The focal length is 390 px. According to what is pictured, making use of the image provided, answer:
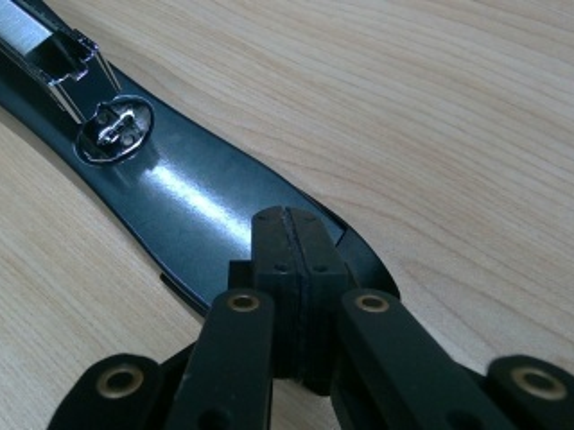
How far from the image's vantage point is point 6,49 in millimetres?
112

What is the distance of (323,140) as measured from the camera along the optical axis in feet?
0.49

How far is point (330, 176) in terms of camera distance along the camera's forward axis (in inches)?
5.62

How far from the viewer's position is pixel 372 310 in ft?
0.23

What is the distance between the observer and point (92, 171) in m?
0.13

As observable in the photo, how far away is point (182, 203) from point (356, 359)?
0.08 meters

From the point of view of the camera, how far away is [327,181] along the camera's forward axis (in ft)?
0.47

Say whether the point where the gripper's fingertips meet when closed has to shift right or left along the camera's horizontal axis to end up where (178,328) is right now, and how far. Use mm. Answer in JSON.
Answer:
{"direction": "left", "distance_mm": 33}

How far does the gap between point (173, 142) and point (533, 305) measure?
126 millimetres

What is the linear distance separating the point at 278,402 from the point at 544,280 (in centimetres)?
9.1

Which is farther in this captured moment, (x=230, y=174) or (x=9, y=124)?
(x=9, y=124)

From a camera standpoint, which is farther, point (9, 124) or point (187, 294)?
point (9, 124)

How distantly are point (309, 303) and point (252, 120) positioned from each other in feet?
0.31

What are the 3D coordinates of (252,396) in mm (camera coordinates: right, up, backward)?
(-4, -23, -49)

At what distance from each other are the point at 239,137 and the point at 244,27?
0.189 feet

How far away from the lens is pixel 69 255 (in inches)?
5.10

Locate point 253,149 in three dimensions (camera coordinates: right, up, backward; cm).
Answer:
(-1.3, 2.5, -14.7)

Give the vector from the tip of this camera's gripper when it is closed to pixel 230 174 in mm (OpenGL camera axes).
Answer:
(-17, 20, -14)

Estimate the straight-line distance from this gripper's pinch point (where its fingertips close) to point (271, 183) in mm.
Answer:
17

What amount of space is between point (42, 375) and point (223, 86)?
123mm

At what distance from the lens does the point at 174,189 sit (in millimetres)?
125

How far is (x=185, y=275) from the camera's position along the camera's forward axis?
11.4cm

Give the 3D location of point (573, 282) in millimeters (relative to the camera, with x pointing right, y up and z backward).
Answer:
(88, -21, -129)

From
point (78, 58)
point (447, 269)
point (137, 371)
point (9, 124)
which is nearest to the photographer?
point (137, 371)

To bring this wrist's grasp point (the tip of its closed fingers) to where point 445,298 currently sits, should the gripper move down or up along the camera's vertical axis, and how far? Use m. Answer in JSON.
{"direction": "down", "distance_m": 0.020}

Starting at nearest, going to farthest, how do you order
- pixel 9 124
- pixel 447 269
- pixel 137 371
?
pixel 137 371 → pixel 447 269 → pixel 9 124
